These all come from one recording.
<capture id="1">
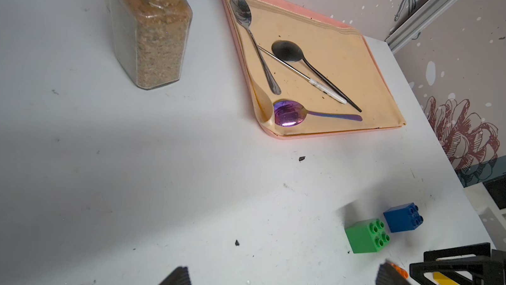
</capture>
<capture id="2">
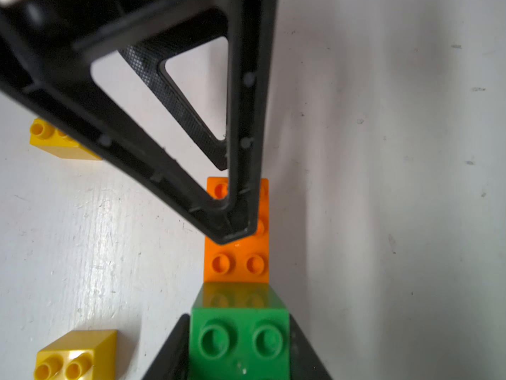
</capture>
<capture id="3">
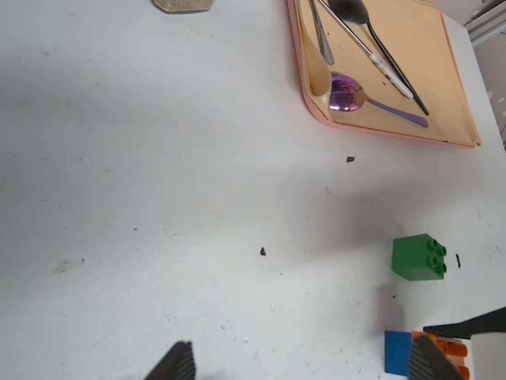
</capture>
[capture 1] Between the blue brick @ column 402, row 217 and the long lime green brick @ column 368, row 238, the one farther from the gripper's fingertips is the blue brick.
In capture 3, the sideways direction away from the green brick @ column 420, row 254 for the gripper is left.
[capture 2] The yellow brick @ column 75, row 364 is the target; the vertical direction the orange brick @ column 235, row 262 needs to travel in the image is down.
